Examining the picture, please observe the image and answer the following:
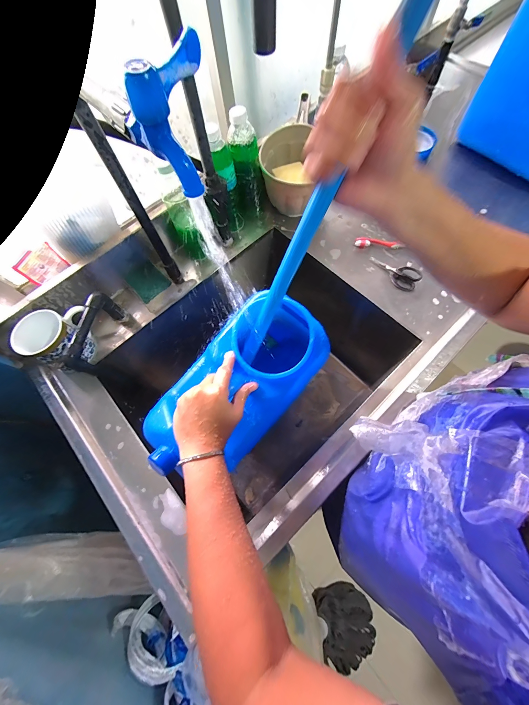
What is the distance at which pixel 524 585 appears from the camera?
0.462 ft

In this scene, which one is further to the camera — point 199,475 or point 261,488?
point 261,488

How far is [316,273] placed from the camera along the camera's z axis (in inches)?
29.87

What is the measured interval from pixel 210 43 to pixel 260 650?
880 mm

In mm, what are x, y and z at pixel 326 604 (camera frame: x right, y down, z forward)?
(234, 952, 1008)

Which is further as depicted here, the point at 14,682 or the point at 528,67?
the point at 528,67

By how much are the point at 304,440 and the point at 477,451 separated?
656mm

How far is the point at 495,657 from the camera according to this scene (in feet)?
0.460

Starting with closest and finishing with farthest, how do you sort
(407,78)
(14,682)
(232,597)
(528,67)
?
(407,78) < (232,597) < (14,682) < (528,67)

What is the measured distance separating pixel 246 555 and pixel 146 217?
0.514 metres

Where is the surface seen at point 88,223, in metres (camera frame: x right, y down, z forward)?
(-0.323, -0.237, 0.491)

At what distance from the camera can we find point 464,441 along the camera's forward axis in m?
0.194

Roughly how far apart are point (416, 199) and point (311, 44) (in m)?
0.678

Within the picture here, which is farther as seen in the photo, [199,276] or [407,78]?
[199,276]

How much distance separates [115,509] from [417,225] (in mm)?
587

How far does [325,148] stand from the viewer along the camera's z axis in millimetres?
228

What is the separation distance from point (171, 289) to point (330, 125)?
1.486ft

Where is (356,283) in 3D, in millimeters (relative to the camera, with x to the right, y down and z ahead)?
(199, -150, 579)

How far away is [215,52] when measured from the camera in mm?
516

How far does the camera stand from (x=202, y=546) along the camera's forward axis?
0.268 m

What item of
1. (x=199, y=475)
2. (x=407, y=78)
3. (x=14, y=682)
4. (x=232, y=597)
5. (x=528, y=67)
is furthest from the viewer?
(x=528, y=67)

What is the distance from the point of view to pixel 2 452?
0.579m

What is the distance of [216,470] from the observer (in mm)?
315
